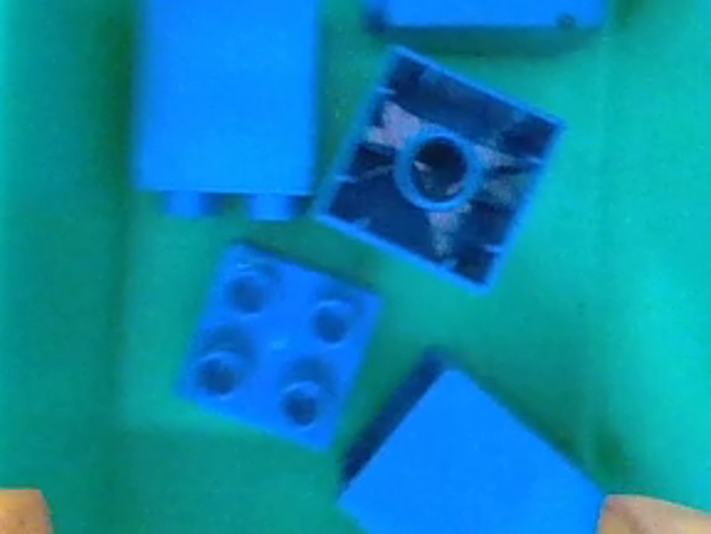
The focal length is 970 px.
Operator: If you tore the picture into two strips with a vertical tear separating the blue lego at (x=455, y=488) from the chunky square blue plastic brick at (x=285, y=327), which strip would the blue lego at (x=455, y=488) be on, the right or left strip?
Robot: right
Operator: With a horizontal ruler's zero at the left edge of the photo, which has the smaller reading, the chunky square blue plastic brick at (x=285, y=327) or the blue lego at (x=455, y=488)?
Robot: the chunky square blue plastic brick
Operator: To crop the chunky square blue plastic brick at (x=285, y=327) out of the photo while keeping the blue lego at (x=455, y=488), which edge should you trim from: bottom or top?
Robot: top
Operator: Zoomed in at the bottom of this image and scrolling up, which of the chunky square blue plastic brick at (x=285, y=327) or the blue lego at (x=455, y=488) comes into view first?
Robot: the blue lego
